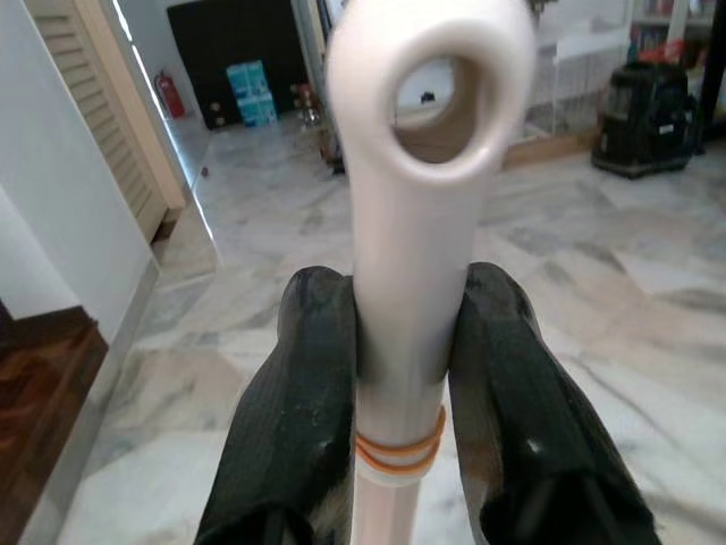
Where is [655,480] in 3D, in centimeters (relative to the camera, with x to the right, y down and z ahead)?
(53.0, 38.9, 85.5)

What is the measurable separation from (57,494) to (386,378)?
3.905 ft

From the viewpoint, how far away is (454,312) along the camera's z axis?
8.6cm

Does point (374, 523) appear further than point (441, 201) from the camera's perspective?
Yes

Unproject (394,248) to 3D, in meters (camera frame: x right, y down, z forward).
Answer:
(0.004, -0.003, 0.072)

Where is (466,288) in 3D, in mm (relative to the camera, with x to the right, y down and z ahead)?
(20, 4, 93)

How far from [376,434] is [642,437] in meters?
1.023

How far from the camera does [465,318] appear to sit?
87 millimetres

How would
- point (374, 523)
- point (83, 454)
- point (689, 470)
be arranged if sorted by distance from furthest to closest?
point (83, 454), point (689, 470), point (374, 523)

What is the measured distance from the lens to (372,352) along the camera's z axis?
86 millimetres

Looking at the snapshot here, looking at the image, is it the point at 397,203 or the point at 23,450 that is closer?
the point at 397,203

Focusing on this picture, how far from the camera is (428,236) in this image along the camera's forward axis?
0.070 meters

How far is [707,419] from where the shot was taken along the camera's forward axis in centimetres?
92.3

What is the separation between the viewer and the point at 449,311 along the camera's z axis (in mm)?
84

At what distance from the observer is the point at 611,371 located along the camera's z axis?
1.050 meters

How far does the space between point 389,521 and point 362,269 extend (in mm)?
89

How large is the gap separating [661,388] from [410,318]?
1.128m

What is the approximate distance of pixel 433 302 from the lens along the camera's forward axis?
3.12 inches

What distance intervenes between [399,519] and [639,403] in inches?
40.52

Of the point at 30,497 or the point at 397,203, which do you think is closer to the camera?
the point at 397,203

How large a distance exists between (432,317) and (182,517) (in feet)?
3.466

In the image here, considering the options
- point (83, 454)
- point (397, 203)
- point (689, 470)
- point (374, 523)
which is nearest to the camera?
point (397, 203)

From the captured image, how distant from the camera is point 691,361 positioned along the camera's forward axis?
1.030 metres
